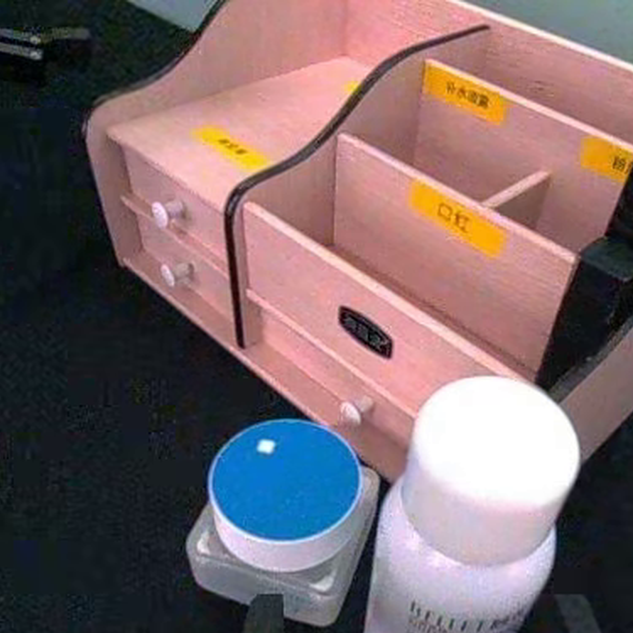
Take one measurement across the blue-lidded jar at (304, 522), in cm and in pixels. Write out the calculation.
True span ~ 6.4 cm
Opposite edges: (206, 487), (365, 544)
Apparent span = sqrt((365 - 206)**2 + (544 - 487)**2) = 169 px
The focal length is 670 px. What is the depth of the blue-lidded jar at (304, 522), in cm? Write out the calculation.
Depth = focal length * true span / apparent span = 670 * 6.4 / 169 = 25.4 cm
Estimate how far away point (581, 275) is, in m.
0.227
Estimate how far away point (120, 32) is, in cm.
63.9
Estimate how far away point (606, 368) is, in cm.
24.1
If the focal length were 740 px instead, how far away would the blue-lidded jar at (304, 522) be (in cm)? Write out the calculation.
Depth = focal length * true span / apparent span = 740 * 6.4 / 169 = 28.0 cm
